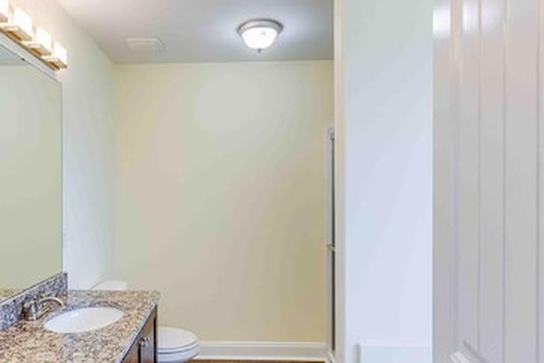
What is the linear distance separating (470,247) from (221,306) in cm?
277

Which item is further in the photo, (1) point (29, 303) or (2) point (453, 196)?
(1) point (29, 303)

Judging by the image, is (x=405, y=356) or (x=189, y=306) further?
(x=189, y=306)

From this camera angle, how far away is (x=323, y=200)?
3464 mm

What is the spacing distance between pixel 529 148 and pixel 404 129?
4.58 feet

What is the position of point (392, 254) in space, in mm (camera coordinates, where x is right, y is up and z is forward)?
(534, -342, 2046)

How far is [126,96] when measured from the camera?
3.30 m

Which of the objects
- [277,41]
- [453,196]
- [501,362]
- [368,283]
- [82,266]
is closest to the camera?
[501,362]

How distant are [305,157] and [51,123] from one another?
200cm

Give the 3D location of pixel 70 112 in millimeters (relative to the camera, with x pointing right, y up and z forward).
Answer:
(-1183, 404, 2319)

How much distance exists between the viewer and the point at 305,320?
3447 mm

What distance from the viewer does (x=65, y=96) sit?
2229 mm

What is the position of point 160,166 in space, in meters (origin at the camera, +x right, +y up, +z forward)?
(-0.92, 0.12, 3.33)

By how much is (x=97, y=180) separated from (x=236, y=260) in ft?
4.20

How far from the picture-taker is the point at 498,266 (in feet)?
2.53

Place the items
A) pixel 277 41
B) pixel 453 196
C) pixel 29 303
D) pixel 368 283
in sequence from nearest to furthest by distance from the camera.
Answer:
pixel 453 196
pixel 29 303
pixel 368 283
pixel 277 41

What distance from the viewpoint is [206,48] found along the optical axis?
10.0 ft

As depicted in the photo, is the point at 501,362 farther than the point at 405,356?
No

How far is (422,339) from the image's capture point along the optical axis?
2.06 m

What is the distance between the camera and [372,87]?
203 cm

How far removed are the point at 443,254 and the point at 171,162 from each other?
2.66 metres

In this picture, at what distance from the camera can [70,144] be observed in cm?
231

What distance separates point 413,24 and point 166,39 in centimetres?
157
